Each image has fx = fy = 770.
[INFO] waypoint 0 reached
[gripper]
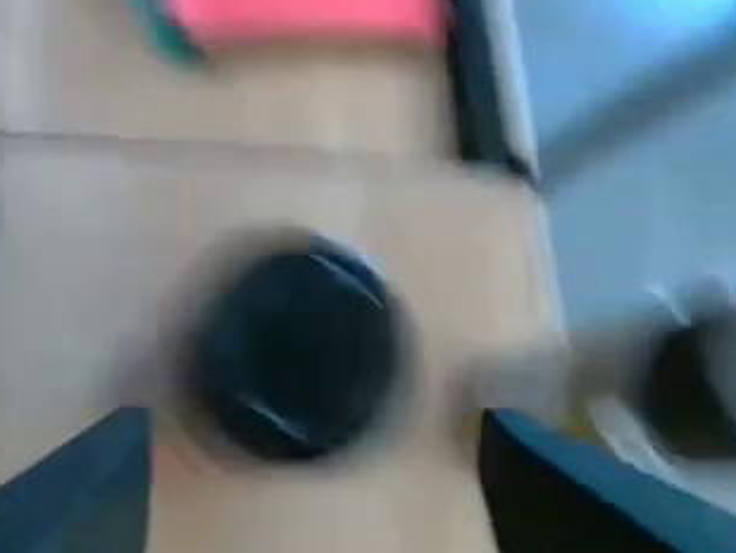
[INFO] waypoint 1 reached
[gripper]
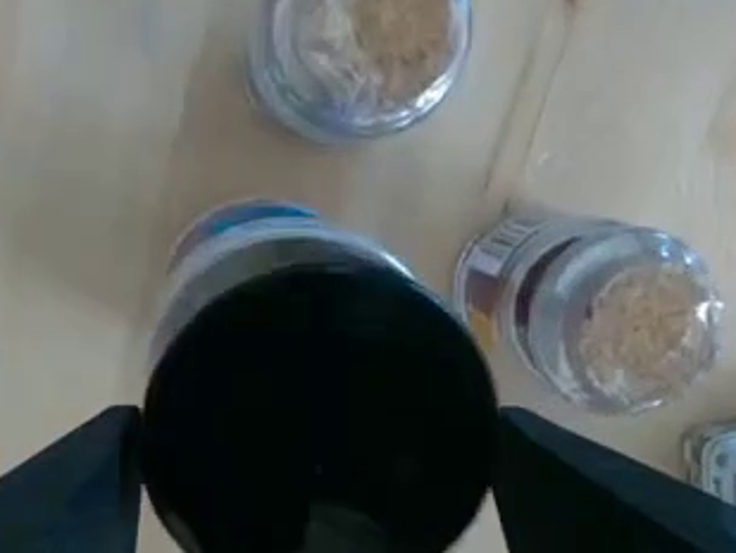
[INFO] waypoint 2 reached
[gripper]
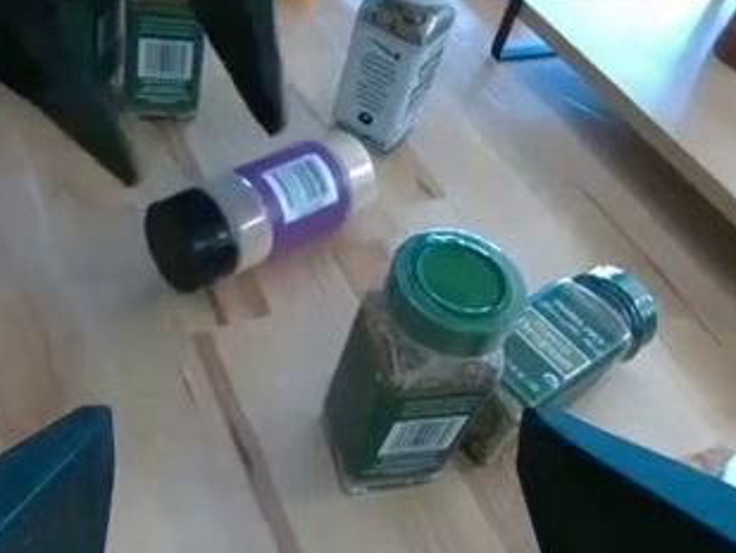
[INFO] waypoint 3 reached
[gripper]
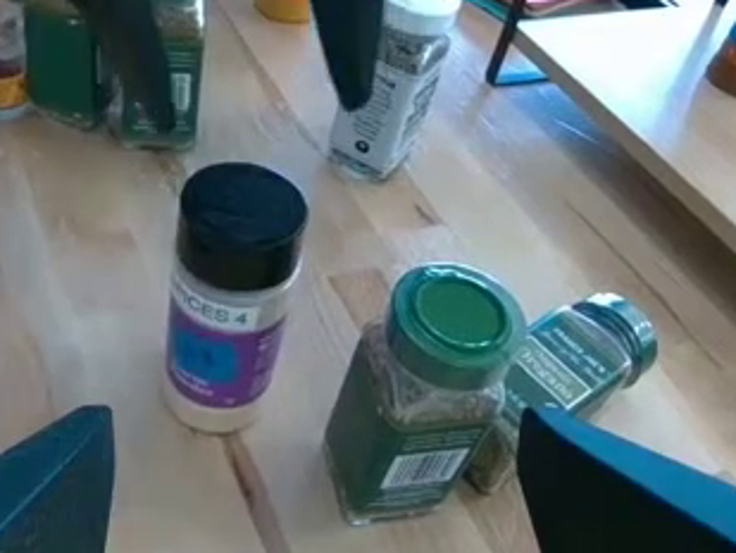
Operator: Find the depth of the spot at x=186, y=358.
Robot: About 0.285 metres
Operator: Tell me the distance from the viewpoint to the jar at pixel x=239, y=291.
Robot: About 0.256 metres
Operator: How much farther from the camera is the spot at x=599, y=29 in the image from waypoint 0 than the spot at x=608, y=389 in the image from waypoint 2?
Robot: 1.291 metres
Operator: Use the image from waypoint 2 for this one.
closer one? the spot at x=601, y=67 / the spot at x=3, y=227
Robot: The spot at x=3, y=227
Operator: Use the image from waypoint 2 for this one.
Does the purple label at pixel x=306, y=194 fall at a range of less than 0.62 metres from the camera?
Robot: Yes
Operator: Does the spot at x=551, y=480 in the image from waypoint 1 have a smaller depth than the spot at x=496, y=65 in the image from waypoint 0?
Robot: Yes
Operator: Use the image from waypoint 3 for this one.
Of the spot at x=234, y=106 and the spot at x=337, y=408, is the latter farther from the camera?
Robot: No
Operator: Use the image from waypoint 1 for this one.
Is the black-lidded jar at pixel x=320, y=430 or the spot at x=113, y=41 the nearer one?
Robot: The black-lidded jar at pixel x=320, y=430
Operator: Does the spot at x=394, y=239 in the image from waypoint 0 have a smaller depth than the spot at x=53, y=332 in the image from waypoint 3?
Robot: Yes
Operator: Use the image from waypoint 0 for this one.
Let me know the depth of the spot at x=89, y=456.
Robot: About 0.083 metres
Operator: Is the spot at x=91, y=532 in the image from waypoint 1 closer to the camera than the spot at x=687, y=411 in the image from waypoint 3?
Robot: Yes
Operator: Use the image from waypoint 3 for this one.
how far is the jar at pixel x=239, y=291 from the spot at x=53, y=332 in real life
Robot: About 0.131 metres
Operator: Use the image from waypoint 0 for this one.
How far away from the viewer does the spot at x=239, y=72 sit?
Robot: About 0.318 metres
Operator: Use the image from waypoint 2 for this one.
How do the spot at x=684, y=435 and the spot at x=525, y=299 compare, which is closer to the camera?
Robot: The spot at x=525, y=299
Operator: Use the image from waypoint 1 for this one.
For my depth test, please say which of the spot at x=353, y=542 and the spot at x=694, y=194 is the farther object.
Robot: The spot at x=694, y=194
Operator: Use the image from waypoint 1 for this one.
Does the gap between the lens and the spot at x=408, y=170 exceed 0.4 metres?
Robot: No
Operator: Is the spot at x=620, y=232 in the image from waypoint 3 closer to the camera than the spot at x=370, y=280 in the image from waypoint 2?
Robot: No
